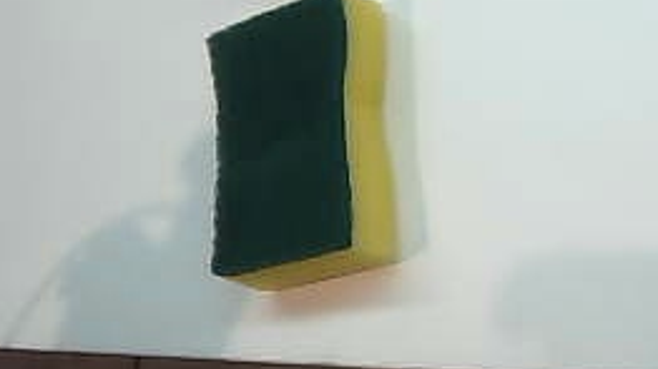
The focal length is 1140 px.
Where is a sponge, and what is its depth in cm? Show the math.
Location: (300, 74)
Endpoints: (301, 1), (304, 282)
Apparent span = √((304 − 301)² + (282 − 1)²) = 281 px
Actual span ≈ 10.7 cm
Distance = focal length × actual span ÷ apparent span = 1140 × 10.7 ÷ 281 = 43.4 cm
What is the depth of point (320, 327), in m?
0.445
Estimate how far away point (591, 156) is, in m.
0.385
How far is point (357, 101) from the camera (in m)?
0.422
